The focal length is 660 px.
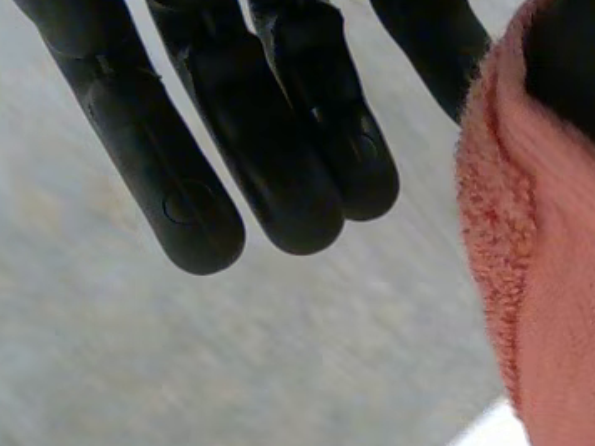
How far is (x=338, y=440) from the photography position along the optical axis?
648mm

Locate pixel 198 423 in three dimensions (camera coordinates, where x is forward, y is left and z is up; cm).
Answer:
(63.8, 9.5, -19.4)

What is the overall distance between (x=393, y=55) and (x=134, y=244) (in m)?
0.329

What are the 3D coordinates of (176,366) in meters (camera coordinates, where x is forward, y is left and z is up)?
(0.642, 0.115, -0.139)

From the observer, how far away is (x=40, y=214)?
64.9 centimetres

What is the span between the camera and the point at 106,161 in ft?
2.166

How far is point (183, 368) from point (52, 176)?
0.721 feet

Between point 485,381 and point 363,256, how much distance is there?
18.6 centimetres

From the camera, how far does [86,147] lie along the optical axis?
0.660 m

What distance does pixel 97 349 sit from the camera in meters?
0.638

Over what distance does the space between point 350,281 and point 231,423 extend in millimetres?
182

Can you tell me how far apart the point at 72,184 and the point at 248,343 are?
225 millimetres

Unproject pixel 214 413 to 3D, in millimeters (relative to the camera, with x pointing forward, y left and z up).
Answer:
(640, 79, -185)

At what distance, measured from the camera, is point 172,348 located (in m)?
0.644

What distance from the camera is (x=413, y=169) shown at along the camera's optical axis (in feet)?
2.262

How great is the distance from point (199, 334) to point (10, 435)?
18.9cm

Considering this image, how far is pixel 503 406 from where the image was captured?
0.642 meters

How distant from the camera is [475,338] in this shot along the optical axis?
2.210 feet
